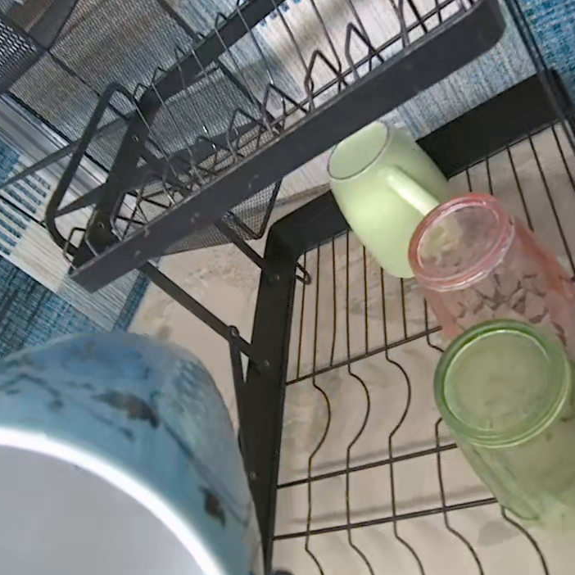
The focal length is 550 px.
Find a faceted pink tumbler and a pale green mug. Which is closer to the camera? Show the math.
Faceted pink tumbler: pixel (486, 268), depth ≈ 31.4 cm
Pale green mug: pixel (387, 183), depth ≈ 40.7 cm
Depths: 31.4 < 40.7
Closer to the camera: faceted pink tumbler
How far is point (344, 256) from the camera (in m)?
0.562
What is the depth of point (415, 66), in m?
0.216
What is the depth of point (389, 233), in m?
0.437
